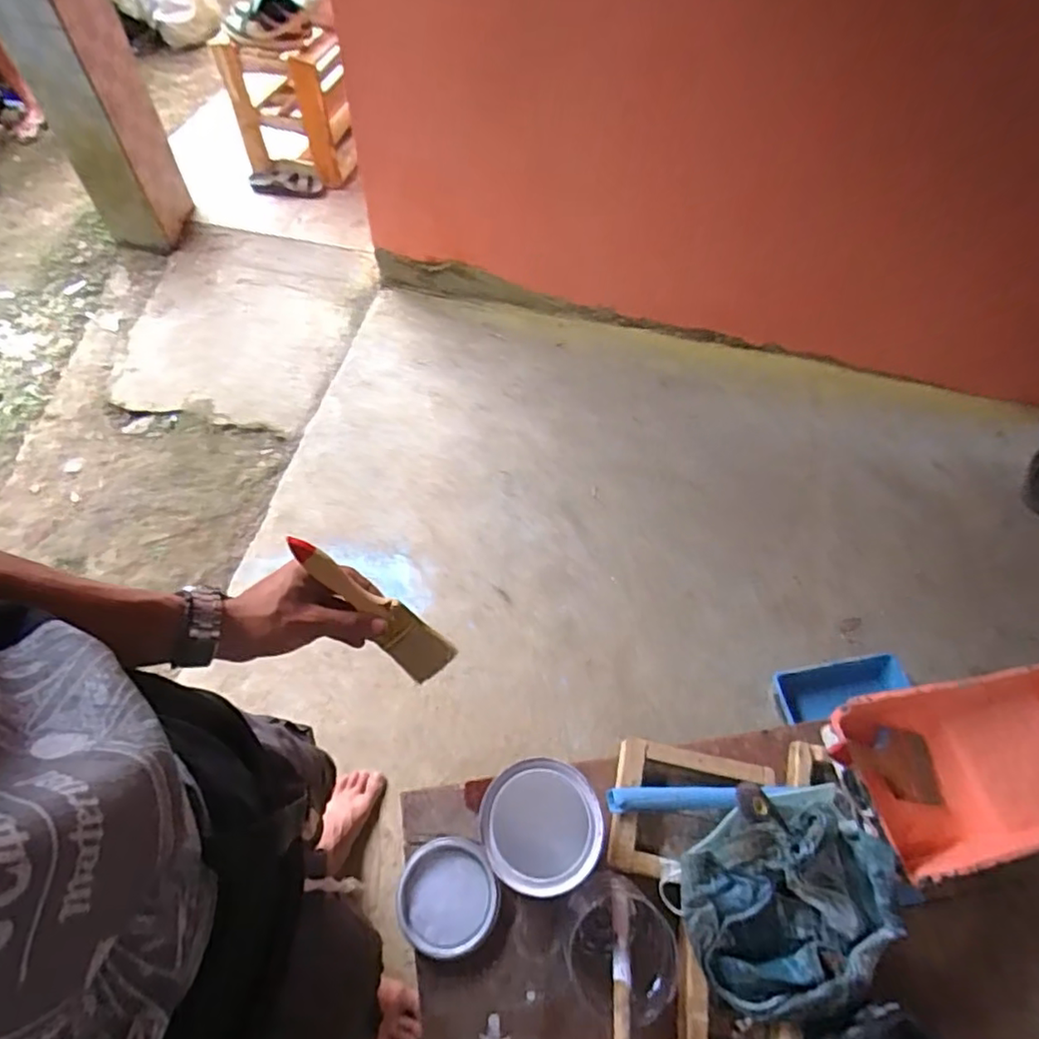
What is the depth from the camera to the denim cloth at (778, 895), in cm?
54.3
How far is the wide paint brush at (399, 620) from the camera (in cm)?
50.8
